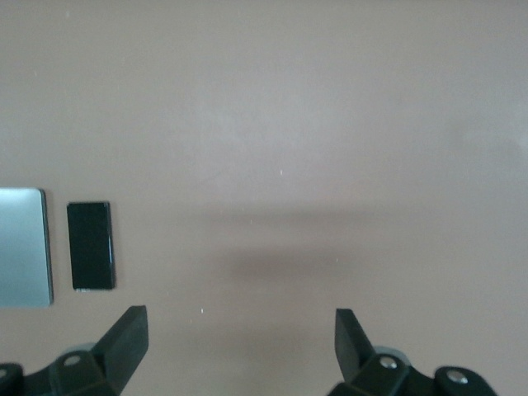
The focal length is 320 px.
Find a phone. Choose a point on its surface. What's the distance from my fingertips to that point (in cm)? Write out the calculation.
Where the fingertips would meet: pixel (245, 315), depth ≈ 16.4 cm
Phone: pixel (91, 245), depth ≈ 55.1 cm
Ahead = object depth - fingertip depth = 55.1 - 16.4 = 38.7 cm
Right of the fingertips ≈ -29.3 cm
Down from the fingertips ≈ 2.1 cm
Total distance = √(ahead² + right² + down²) = √(38.7² + (-29.3)² + 2.1²) = 48.6 cm
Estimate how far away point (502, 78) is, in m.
0.521
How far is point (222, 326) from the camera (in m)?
0.573
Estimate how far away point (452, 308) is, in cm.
56.6
